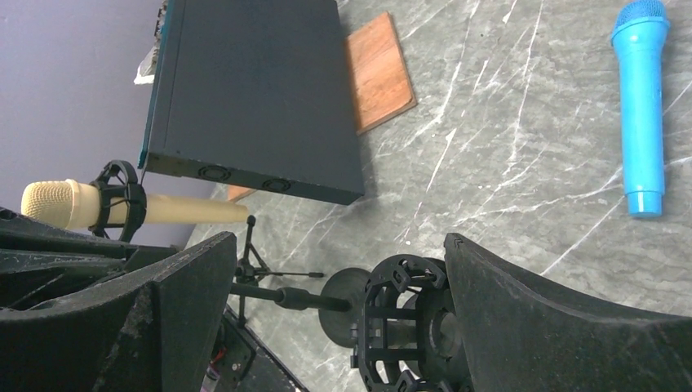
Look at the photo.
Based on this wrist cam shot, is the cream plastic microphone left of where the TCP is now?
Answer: yes
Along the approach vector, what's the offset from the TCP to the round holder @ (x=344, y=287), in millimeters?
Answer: 147
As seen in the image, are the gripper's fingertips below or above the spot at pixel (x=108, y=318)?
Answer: above
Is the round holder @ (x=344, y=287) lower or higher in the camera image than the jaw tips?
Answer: lower
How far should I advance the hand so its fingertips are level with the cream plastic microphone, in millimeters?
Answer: 117
